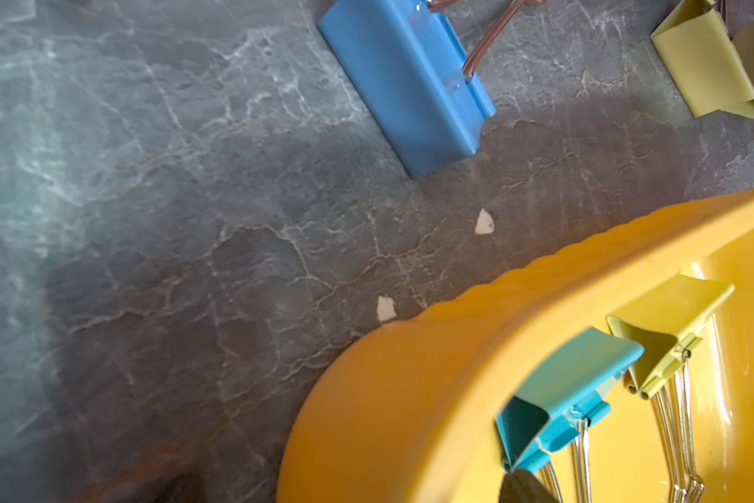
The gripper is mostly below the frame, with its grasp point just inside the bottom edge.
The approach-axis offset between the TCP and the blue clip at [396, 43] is 2.2 inches.
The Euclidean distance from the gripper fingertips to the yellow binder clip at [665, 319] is 5.7 inches.
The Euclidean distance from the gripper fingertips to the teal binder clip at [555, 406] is 2.7 inches.
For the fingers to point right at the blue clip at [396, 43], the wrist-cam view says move up.
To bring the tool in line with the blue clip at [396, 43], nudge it right.
